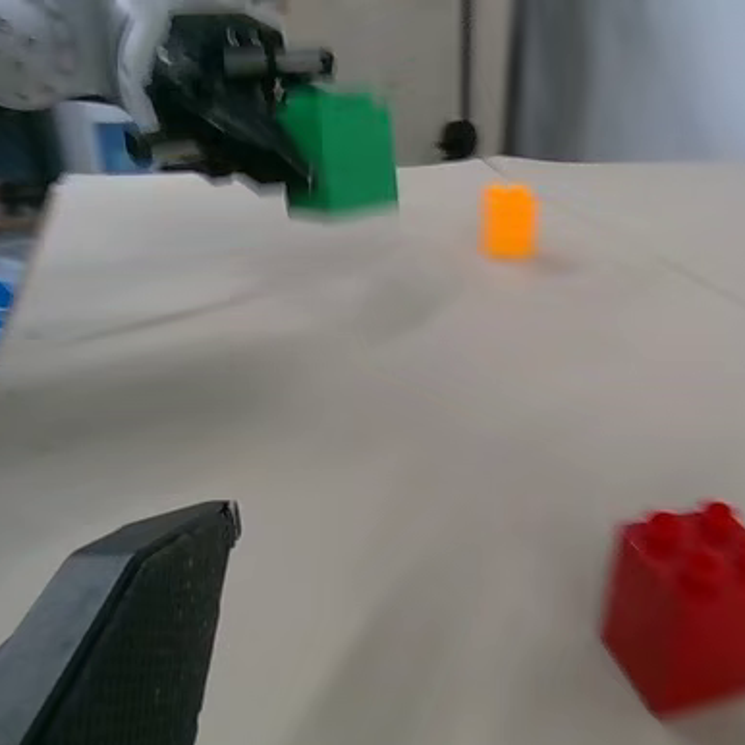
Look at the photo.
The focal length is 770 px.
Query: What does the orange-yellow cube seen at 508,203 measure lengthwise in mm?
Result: 46
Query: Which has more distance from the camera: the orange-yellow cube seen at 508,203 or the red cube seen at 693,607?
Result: orange-yellow cube
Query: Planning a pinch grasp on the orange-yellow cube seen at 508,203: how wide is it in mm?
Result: 32
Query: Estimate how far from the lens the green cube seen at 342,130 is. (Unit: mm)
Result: 320
